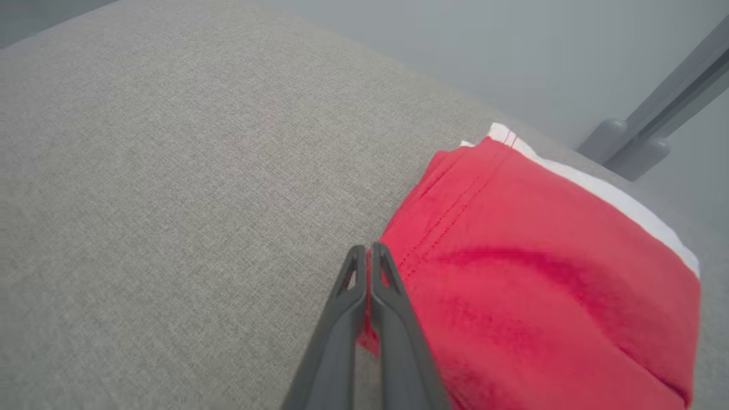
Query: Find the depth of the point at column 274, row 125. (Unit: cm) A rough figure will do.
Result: 21 cm
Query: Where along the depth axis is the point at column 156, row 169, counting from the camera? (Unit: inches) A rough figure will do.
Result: 7 in
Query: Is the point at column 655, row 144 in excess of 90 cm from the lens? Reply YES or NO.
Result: NO
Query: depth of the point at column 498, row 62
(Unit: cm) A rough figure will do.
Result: 50 cm
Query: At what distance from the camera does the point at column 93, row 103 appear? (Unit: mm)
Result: 230 mm
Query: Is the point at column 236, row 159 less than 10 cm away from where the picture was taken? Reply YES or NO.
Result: NO
